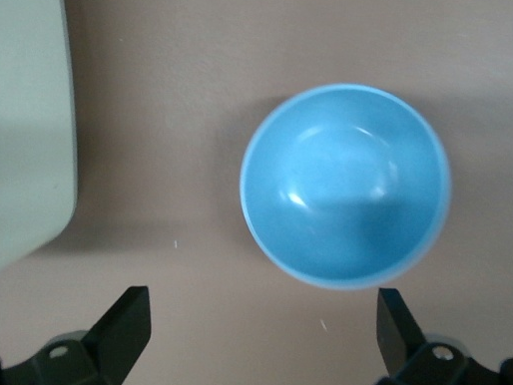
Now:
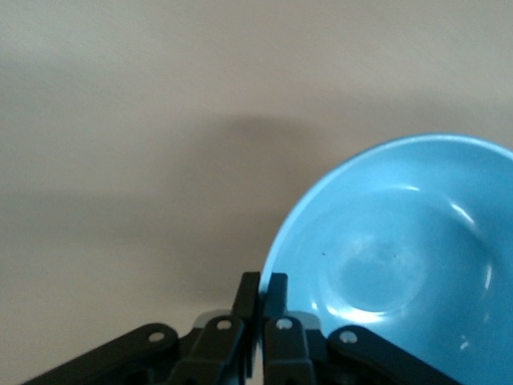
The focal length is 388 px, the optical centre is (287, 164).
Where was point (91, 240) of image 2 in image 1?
[436, 265]
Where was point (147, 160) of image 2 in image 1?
[478, 195]
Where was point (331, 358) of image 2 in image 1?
on the gripper
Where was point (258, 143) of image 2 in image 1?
out of view
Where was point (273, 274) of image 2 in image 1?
on the gripper
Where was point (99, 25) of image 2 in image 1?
[442, 97]
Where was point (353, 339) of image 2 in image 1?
on the gripper
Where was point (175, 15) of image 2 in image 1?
[497, 80]
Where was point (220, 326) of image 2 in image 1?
on the gripper
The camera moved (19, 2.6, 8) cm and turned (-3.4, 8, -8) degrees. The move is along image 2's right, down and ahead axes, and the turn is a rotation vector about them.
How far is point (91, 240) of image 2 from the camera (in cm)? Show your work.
In image 1: (436, 265)
Lens distortion: small
With the camera's turn undone = (436, 265) rotated by (3.4, -8, 8) degrees = (362, 252)
Parallax in x = 362 - 91 = 271 px
Pixels from centre = 362 - 287 = 75 px
Depth = (focal length × move right - pixels from centre × move ahead) / parallax = (388 × 19 - 75 × 8) / 271 = (7372 - 600) / 271 = 6772 / 271 = 25.0 cm
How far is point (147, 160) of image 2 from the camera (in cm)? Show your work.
In image 1: (478, 195)
Lens distortion: small
With the camera's turn undone = (478, 195) rotated by (3.4, -8, 8) degrees = (410, 192)
Parallax in x = 410 - 147 = 263 px
Pixels from centre = 410 - 287 = 123 px
Depth = (focal length × move right - pixels from centre × move ahead) / parallax = (388 × 19 - 123 × 8) / 263 = (7372 - 984) / 263 = 6388 / 263 = 24.3 cm
